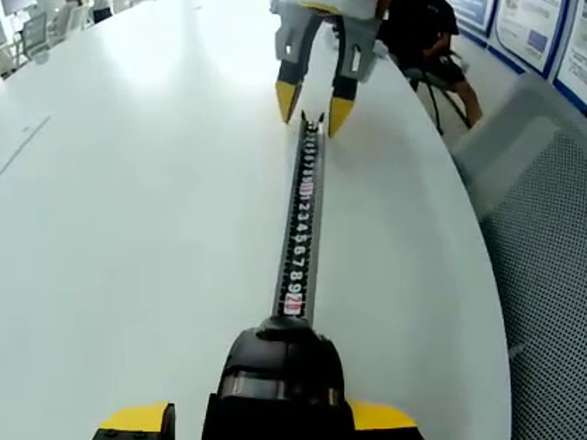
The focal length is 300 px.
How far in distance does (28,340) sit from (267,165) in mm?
256

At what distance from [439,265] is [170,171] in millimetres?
254

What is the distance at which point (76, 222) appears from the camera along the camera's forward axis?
21.8cm

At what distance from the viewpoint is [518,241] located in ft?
0.792

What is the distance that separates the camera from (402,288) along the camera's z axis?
0.206 meters

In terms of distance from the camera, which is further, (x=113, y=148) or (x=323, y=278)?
(x=113, y=148)

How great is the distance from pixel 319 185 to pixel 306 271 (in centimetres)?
8.9

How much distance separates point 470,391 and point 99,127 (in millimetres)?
476

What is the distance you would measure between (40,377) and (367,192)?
1.008ft

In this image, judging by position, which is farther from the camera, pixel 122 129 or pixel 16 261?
pixel 122 129

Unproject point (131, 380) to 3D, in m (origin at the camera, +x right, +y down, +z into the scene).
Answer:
(-0.098, 0.095, 0.144)

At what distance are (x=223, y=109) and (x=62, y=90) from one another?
39.3 cm

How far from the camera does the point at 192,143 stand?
295 millimetres

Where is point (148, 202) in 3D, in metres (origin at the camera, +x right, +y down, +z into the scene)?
(-0.124, -0.018, 0.238)

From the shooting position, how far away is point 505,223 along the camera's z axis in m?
0.264

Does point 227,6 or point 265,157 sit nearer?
point 265,157

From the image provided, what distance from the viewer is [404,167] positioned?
0.989 feet

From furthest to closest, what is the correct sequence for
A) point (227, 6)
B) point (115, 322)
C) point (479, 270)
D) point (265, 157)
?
point (227, 6) > point (265, 157) > point (479, 270) > point (115, 322)

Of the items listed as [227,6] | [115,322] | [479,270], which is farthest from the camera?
[227,6]

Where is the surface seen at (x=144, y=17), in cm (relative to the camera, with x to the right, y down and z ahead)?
(-56.1, -83.8, 88.7)

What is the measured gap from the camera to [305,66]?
269 mm

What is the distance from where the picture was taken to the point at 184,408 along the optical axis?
138 millimetres

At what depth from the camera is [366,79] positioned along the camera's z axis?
254 mm
